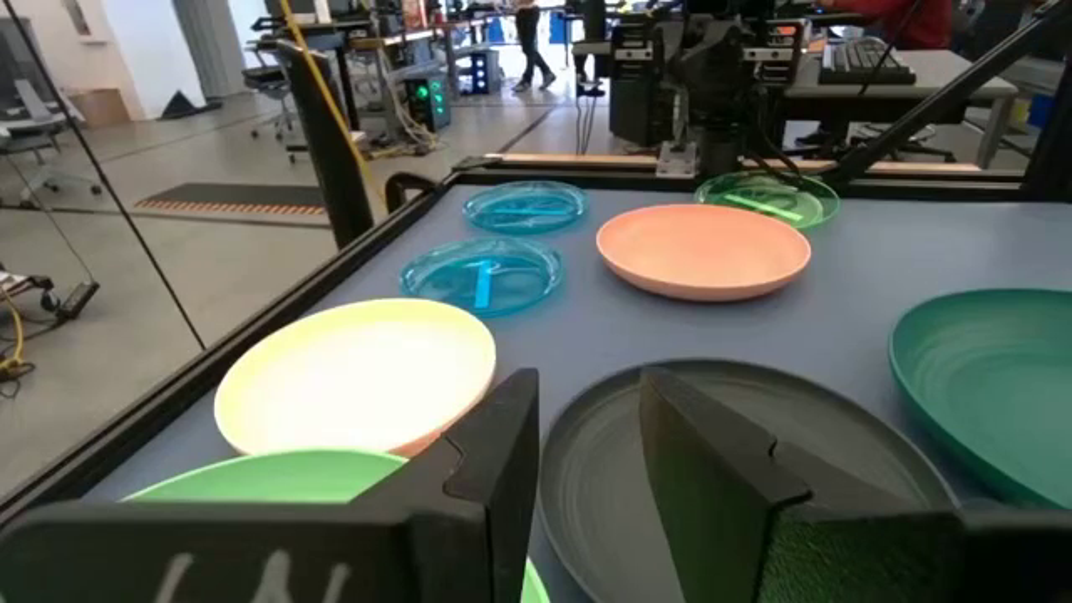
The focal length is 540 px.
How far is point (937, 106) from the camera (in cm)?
61.9
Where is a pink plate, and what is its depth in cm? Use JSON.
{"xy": [697, 252], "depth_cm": 54.1}
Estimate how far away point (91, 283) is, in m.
2.475
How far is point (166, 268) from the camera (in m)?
2.686
